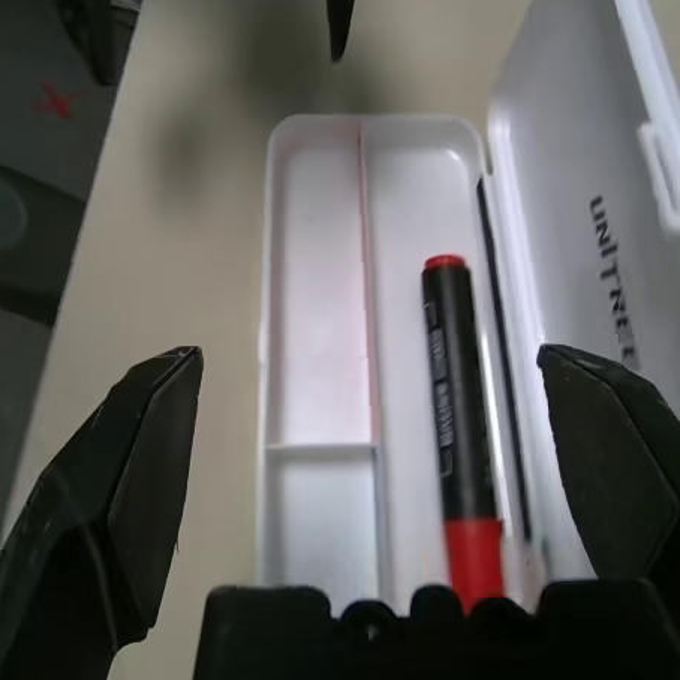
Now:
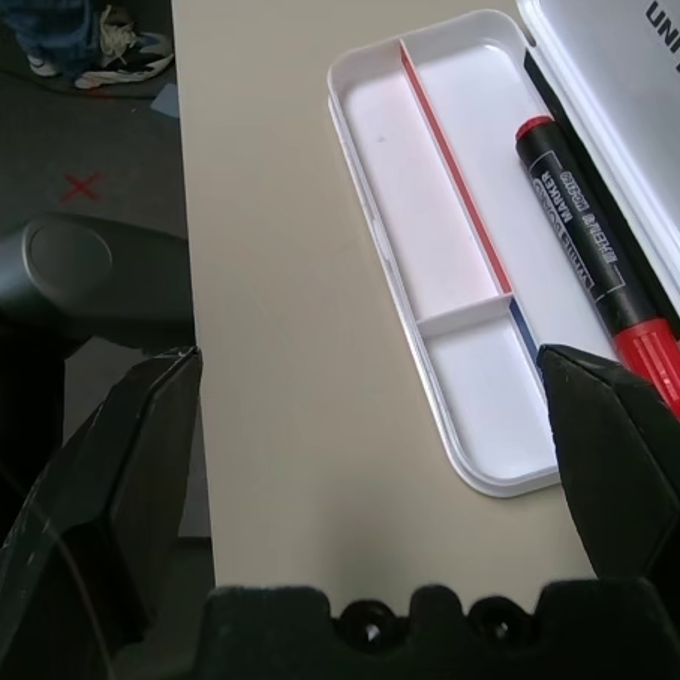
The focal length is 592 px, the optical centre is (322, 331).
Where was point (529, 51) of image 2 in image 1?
[483, 178]
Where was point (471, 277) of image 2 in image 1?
[346, 410]
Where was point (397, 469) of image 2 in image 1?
[201, 595]
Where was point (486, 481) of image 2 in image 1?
hidden
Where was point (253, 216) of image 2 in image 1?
[148, 262]
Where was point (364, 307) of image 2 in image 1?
[228, 402]
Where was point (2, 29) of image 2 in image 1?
out of view
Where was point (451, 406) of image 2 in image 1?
[278, 542]
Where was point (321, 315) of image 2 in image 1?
hidden
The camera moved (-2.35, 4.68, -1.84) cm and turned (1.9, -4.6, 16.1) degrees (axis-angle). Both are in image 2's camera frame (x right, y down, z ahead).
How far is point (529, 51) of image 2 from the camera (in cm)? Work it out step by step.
Same point in image 1: (483, 178)
Lens distortion: small
Without the rotation = (483, 178) rotated by (-1.9, 4.6, -16.1) degrees = (486, 150)
Disparity in y = 150 − 51 = 99 px
Pixels from centre = 150 − 331 = -181 px
Depth = (focal length × move down − pixels from centre × move ahead) ÷ disparity = (592 × 4.68 − (-181) × (-1.84)) ÷ 99 = (2770.56 − 333.04) ÷ 99 = 2437.52 ÷ 99 = 24.6 cm
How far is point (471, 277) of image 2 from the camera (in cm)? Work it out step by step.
Same point in image 1: (346, 410)
Lens distortion: small
Without the rotation = (346, 410) rotated by (-1.9, 4.6, -16.1) degrees = (418, 414)
Disparity in y = 414 − 277 = 137 px
Pixels from centre = 414 − 331 = 83 px
Depth = (focal length × move down − pixels from centre × move ahead) ÷ disparity = (592 × 4.68 − 83 × (-1.84)) ÷ 137 = (2770.56 − (-152.72)) ÷ 137 = 2923.28 ÷ 137 = 21.3 cm
